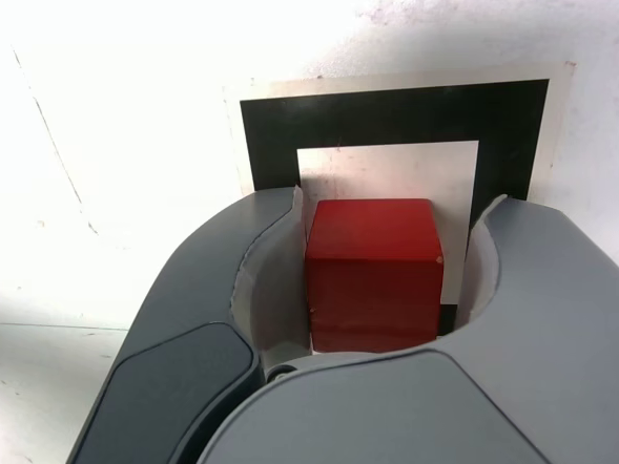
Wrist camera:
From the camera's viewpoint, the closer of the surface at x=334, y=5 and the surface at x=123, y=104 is the surface at x=334, y=5.
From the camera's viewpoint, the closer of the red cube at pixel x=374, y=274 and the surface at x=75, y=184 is the red cube at pixel x=374, y=274.
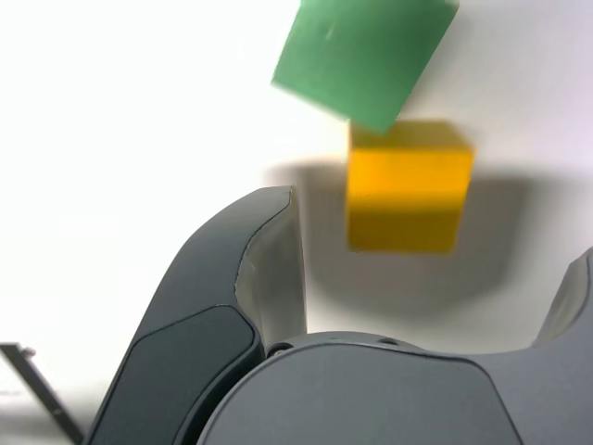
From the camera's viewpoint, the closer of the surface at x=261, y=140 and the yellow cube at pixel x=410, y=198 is the yellow cube at pixel x=410, y=198.
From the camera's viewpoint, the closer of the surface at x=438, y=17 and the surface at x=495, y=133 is the surface at x=438, y=17.
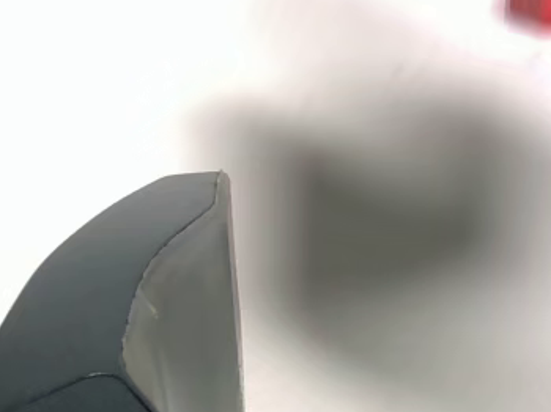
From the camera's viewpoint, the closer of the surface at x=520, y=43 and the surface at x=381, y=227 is the surface at x=520, y=43.
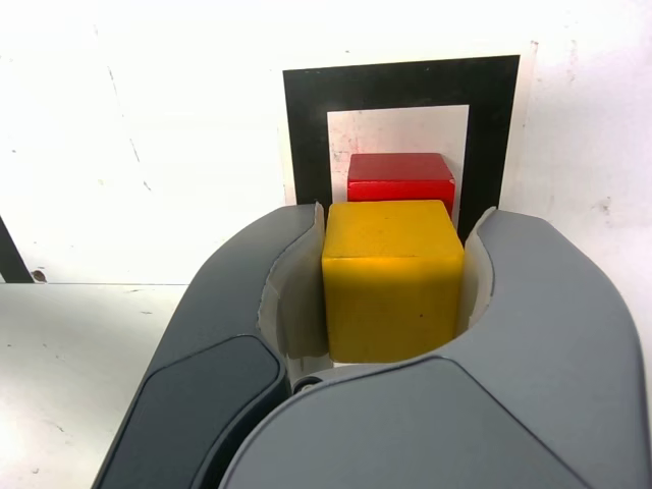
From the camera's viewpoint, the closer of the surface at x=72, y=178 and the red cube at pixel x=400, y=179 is the red cube at pixel x=400, y=179.
